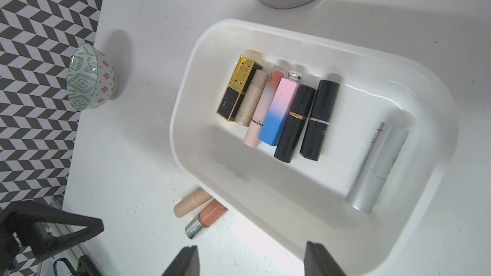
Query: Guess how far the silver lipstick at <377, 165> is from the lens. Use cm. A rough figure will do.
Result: Approximately 19 centimeters.
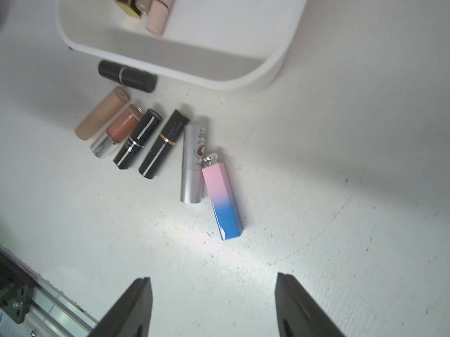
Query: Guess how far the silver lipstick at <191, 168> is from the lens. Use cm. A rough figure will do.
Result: Approximately 22 centimeters.
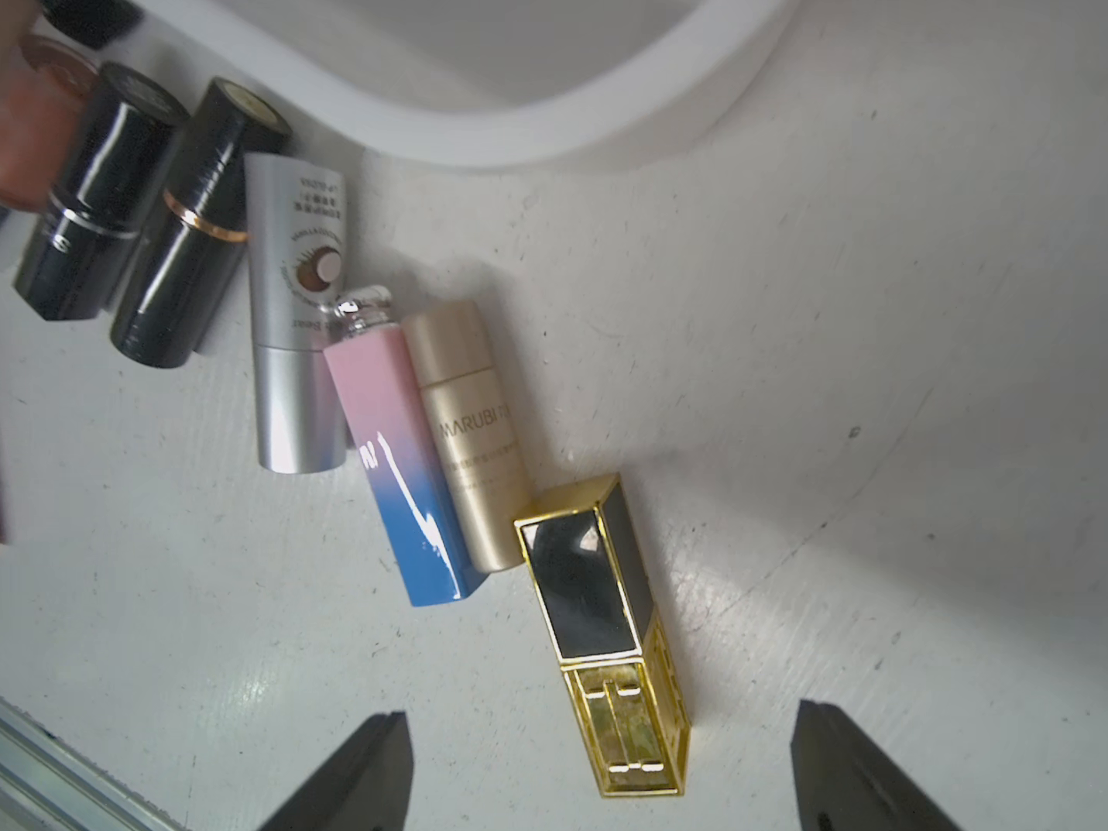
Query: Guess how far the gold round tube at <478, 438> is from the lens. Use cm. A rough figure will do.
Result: Approximately 13 centimeters.
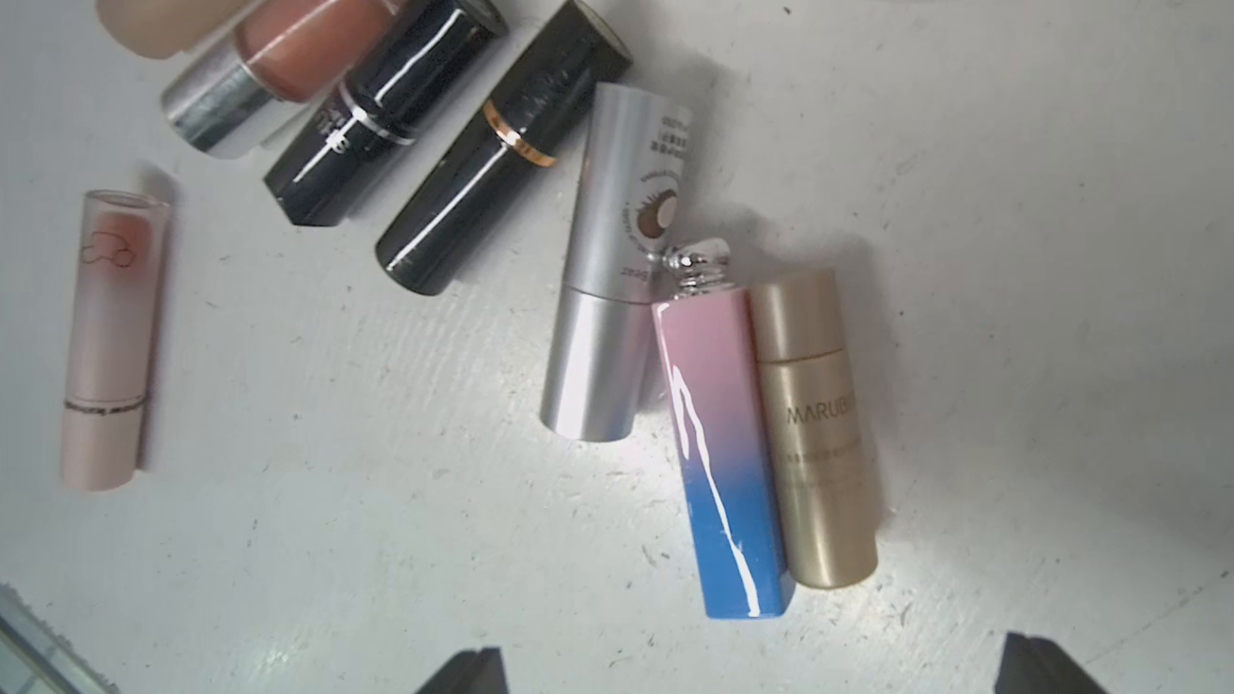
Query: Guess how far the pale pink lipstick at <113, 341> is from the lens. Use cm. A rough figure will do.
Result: Approximately 20 centimeters.
